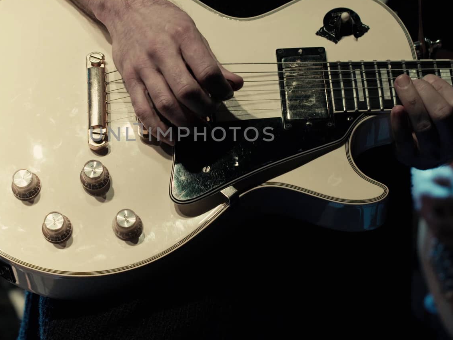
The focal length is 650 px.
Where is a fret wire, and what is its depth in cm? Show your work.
Position in the image: (331, 88)
Edges: (328, 61), (332, 111)
Size in pixels = √((332 − 328)² + (111 − 61)²) = 50 px
Actual size ≈ 5.6 cm
Depth = focal length × actual size / size in pixels = 650 × 5.6 / 50 = 72.8 cm
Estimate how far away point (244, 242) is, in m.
0.795
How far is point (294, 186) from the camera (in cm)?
69.7
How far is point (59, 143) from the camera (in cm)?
69.6
